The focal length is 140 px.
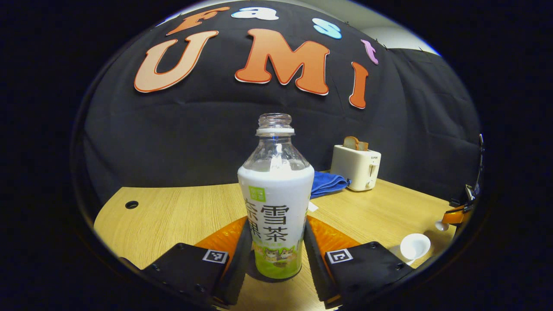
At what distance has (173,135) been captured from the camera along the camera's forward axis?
1.151 feet

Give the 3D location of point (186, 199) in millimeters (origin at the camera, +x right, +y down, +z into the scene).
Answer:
(-285, 148, 353)

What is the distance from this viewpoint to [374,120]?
2.253ft

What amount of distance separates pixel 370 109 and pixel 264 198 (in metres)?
0.890

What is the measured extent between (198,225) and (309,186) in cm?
30.4

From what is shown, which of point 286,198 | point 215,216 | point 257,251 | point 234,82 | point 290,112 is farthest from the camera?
point 290,112

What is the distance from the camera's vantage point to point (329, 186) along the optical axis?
1.462 ft

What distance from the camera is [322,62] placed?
0.460m

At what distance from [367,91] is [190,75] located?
905mm

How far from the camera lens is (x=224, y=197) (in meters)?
0.408

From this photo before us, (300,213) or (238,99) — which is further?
(238,99)

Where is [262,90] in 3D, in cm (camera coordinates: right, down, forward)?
(-4.9, -26.4, 41.6)

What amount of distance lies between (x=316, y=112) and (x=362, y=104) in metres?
0.355

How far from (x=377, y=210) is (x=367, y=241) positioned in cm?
17.1

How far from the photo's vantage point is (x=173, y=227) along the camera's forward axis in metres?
0.217

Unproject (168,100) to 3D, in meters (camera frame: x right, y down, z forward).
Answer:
(-0.350, -0.212, 0.305)

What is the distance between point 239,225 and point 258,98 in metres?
0.431

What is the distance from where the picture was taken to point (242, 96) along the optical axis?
15.85 inches

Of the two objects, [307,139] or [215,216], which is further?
[307,139]

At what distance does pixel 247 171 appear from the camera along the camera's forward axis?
0.093 meters

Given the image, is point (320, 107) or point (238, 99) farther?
point (320, 107)

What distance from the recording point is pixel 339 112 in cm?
57.3

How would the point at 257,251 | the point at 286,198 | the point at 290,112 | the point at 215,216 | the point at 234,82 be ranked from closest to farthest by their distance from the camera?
the point at 286,198 < the point at 257,251 < the point at 215,216 < the point at 234,82 < the point at 290,112
